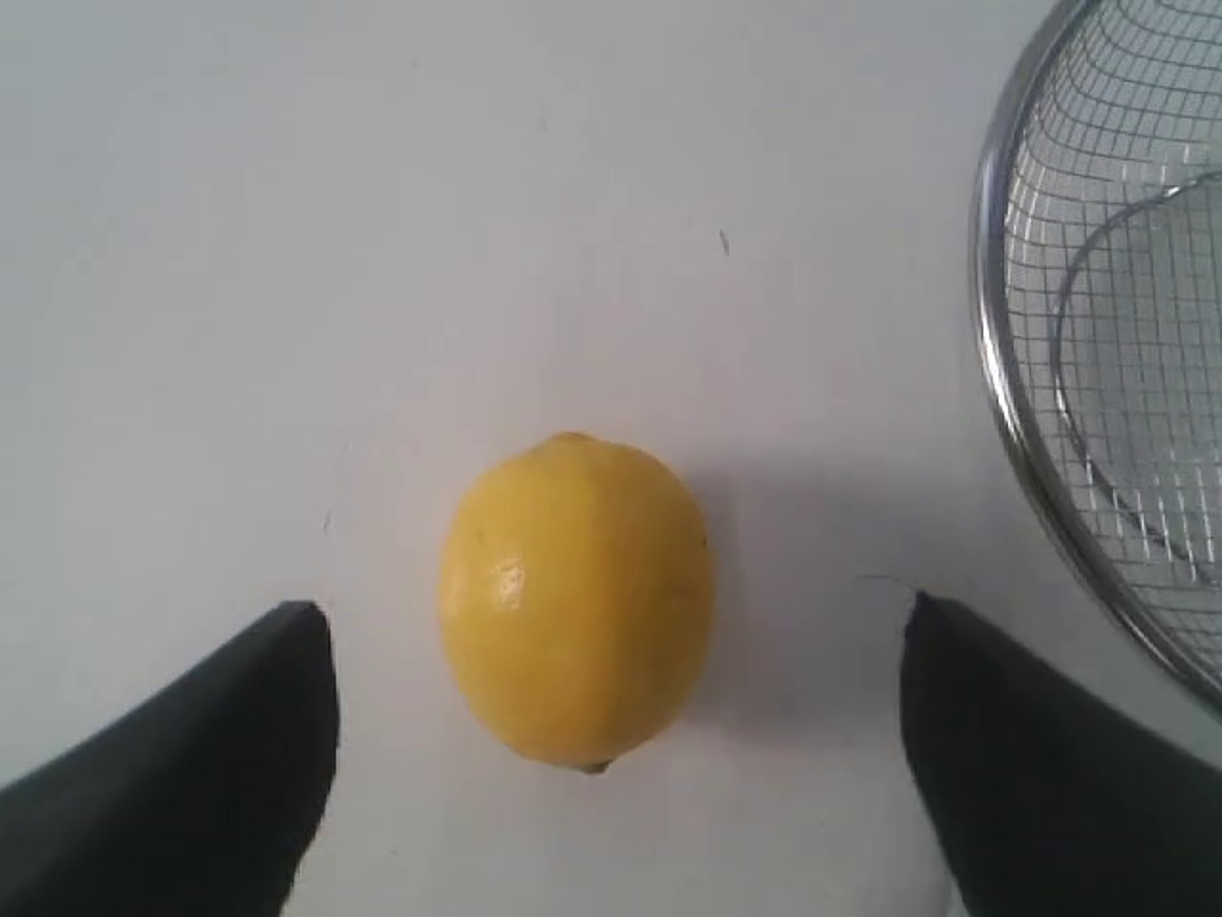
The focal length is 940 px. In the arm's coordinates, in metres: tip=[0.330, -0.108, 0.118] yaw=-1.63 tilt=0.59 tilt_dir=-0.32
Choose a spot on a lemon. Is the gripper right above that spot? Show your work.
Lemon: pixel (575, 558)
Spot straight below the gripper: (566, 648)
Offset right in the picture ≈ 0.002 m
Offset up in the picture ≈ 0.016 m
Picture right, in the arm's axes = (cos(yaw), sin(yaw)) = (cos(-1.63), sin(-1.63)) = (-0.059, -0.998)
Picture up, in the arm's axes = (-sin(yaw), cos(yaw)) = (0.998, -0.059)
Move = offset right × picture right + offset up × picture up = 0.002 × (-0.059, -0.998) + 0.016 × (0.998, -0.059) = (0.016, -0.003) m
Target = tip + move = (0.330, -0.108) + (0.016, -0.003) = (0.346, -0.111) m
Distance to move = √(0.016² + (-0.003)²) = 0.016 m
Lined up (within 0.02 m)? 0.016 < 0.02, so yes
